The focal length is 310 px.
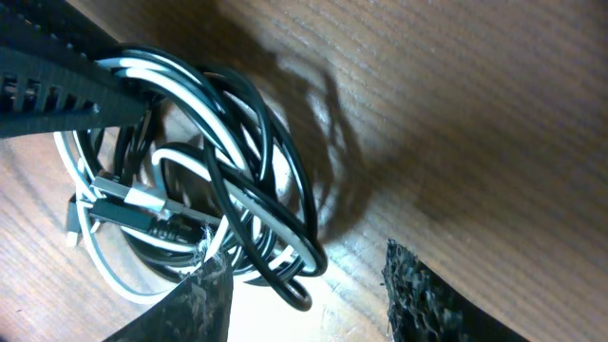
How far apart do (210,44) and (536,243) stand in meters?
0.139

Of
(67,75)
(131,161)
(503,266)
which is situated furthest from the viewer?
(131,161)

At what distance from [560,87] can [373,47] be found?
0.058 m

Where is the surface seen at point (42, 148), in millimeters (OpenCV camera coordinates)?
(-138, -11, 163)

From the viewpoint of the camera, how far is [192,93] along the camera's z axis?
94 millimetres

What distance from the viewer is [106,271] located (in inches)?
5.92

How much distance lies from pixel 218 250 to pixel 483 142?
0.316 feet

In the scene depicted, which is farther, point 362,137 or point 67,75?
point 362,137

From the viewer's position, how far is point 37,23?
0.085 metres

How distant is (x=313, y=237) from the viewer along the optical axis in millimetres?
100

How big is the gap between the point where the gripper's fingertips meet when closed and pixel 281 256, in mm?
16

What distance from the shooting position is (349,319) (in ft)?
0.437

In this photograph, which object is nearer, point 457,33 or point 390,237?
point 457,33

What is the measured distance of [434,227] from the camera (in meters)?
0.113

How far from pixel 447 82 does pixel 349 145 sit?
3.9 cm

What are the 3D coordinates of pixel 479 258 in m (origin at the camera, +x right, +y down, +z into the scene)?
(0.065, 0.032, 0.111)

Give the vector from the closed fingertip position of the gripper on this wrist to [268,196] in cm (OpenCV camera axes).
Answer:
(-1.0, -2.7, 0.3)

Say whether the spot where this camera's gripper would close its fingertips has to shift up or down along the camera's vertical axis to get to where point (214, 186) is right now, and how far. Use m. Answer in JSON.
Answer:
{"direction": "up", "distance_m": 0.030}

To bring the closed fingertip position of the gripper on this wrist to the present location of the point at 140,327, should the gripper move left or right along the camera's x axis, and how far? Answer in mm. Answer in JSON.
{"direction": "left", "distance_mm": 29}

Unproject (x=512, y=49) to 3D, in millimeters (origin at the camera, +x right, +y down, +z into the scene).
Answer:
(65, -37, 93)

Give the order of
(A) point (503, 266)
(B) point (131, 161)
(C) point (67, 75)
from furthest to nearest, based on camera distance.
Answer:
1. (B) point (131, 161)
2. (A) point (503, 266)
3. (C) point (67, 75)

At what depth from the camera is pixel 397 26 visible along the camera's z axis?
0.101 meters

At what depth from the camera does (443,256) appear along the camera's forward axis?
0.115 m

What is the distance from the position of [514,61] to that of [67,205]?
211mm

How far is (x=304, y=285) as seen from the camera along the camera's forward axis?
0.441 ft

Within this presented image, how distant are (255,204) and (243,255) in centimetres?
2.3

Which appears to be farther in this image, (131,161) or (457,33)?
(131,161)
